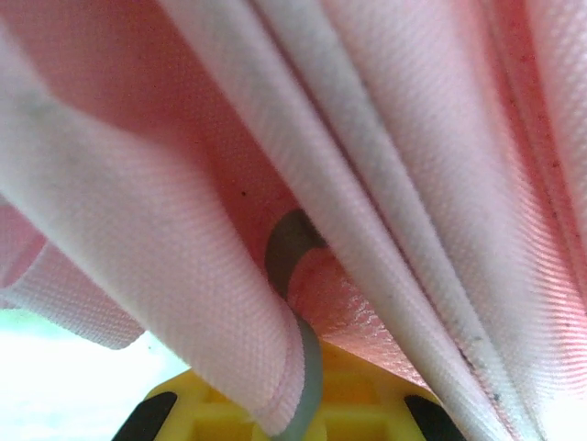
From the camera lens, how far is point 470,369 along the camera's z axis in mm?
65

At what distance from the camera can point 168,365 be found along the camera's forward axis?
0.116 meters

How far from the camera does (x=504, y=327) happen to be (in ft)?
0.208

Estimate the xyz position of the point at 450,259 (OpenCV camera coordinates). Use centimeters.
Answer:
(2.7, 0.6, 5.9)

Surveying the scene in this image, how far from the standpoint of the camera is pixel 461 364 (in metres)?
0.064

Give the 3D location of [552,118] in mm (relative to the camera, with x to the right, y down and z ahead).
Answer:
(41, -16, 55)

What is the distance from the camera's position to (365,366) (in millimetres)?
74

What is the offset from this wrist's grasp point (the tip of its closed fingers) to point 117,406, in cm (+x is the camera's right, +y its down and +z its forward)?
(-5.4, 2.3, 1.8)

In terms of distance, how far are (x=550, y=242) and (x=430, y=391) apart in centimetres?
3.5

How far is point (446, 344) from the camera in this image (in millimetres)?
62

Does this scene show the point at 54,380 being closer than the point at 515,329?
No

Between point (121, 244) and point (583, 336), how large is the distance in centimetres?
8.5

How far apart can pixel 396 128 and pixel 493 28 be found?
2.2 centimetres

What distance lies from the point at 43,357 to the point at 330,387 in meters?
0.081

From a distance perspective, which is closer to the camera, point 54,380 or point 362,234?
point 362,234

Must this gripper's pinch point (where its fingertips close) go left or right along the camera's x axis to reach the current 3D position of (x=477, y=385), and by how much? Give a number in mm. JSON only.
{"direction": "right", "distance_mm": 34}

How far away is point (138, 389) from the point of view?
11.4cm

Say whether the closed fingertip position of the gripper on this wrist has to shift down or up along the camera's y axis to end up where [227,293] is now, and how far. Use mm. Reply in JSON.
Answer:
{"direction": "up", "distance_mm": 24}

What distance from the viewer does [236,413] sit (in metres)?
0.058

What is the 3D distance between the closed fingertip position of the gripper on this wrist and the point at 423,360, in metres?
0.040

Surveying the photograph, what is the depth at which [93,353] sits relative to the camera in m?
0.104

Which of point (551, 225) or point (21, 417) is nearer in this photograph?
point (551, 225)

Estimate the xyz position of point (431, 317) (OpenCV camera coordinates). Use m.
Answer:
(0.024, 0.016, 0.061)

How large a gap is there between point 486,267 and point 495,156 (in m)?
0.018

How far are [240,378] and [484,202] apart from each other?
0.046 metres
